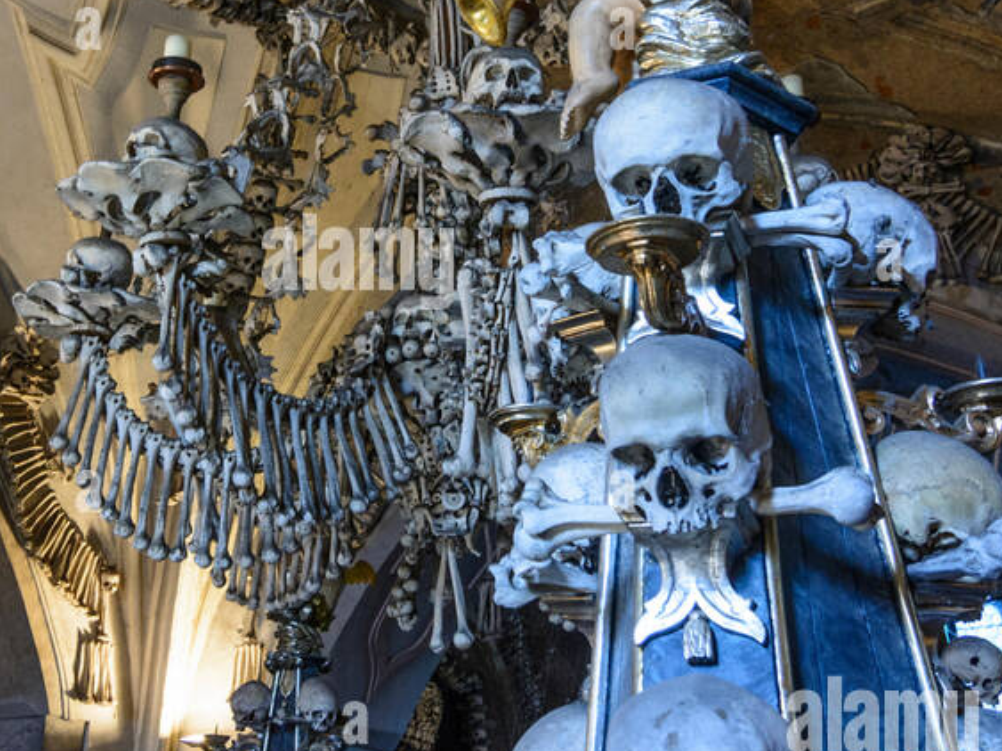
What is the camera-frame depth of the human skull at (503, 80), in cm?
235.4
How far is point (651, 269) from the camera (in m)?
1.287
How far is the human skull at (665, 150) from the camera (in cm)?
138.9
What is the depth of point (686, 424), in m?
1.133
